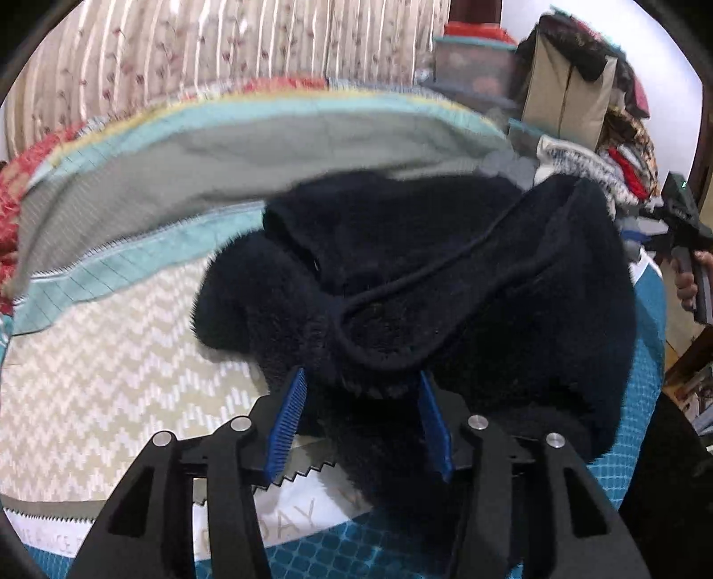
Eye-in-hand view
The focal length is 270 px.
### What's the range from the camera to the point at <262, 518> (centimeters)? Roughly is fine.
About 13 centimeters from the camera.

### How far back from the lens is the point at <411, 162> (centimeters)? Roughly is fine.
It's roughly 54 centimeters from the lens.

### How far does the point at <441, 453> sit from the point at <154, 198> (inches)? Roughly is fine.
Straight line: 19 inches.

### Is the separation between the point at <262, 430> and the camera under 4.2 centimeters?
No

